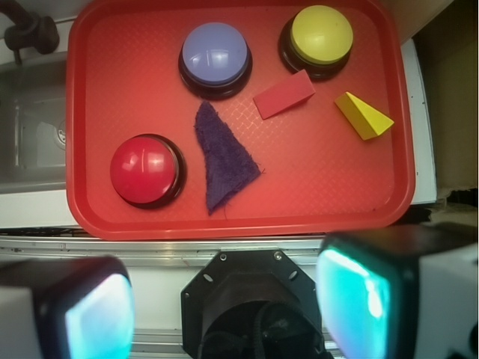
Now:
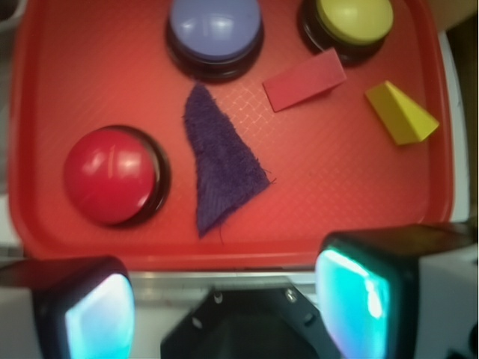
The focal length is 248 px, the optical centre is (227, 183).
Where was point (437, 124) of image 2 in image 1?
[391, 123]
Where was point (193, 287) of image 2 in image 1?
[205, 251]
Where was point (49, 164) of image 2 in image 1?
[96, 164]
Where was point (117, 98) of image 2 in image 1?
[145, 114]
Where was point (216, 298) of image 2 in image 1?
[222, 258]
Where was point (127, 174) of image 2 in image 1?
[155, 169]
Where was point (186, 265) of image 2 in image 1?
[199, 236]
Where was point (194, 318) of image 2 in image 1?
[205, 275]
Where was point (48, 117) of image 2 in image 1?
[94, 130]
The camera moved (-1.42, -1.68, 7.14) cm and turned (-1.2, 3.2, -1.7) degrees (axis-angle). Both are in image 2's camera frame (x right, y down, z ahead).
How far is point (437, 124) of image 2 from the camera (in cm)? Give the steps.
Same point in image 1: (391, 123)
Lens distortion: too large to triangulate
Depth ≈ 20.2 cm
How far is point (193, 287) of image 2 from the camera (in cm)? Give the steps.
Same point in image 1: (205, 251)
Lens distortion: small
With the camera's turn undone = (205, 251) rotated by (1.2, -3.2, 1.7) degrees = (189, 245)
Disparity in y = 245 − 287 = -42 px
Pixels from centre = 245 − 183 = 62 px
Depth = (focal length × move down − pixels from centre × move ahead) ÷ disparity = (248 × (-1.68) − 62 × 7.14) ÷ (-42) = (-416.64 − 442.68) ÷ (-42) = -859.32 ÷ (-42) = 20.5 cm
